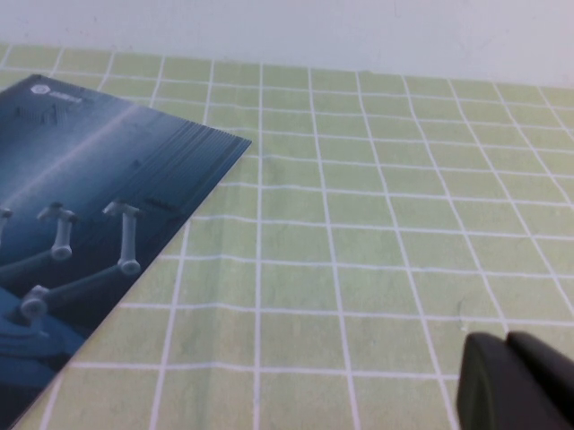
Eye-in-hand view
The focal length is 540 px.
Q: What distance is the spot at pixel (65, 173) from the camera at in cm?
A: Roughly 38.0 cm
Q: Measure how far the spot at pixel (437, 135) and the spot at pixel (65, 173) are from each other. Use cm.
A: Roughly 30.9 cm
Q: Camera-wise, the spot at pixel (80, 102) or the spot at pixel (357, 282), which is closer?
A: The spot at pixel (357, 282)
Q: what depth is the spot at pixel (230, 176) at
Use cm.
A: Roughly 40.2 cm
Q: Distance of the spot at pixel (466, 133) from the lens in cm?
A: Roughly 48.9 cm
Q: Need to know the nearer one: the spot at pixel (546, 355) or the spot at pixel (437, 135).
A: The spot at pixel (546, 355)
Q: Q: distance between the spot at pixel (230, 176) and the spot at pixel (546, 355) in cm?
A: Roughly 32.8 cm
